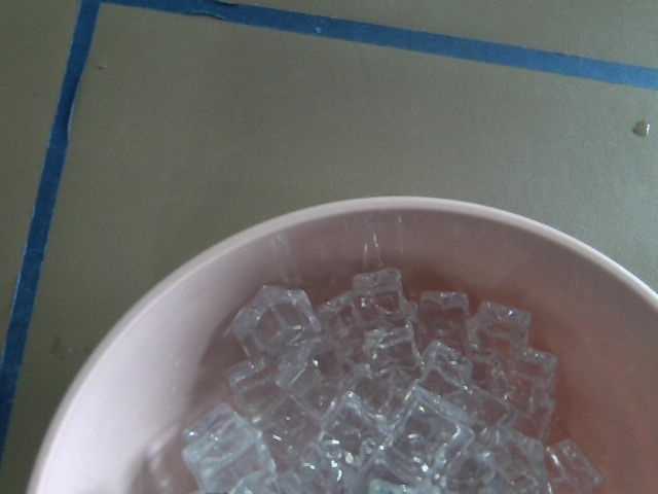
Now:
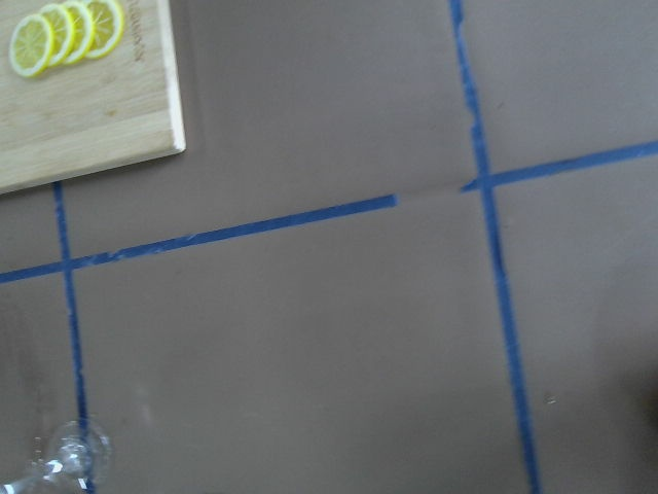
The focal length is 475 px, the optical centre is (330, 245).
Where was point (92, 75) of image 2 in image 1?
out of view
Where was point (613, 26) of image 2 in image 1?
out of view
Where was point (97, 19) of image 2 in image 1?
out of view
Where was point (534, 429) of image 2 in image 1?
[12, 386]
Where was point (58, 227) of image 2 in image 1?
out of view
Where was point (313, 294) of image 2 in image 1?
out of view
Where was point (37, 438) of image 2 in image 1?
out of view
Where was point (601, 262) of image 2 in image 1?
[206, 166]
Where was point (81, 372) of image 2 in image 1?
out of view
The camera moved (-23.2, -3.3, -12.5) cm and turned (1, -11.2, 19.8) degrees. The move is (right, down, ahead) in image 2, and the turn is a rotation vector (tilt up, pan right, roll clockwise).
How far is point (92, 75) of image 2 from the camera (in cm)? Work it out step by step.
In image 1: out of view, so can't triangulate
Estimated depth ≈ 44.8 cm
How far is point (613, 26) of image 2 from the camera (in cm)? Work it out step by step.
In image 1: out of view, so can't triangulate
Estimated depth ≈ 36.8 cm
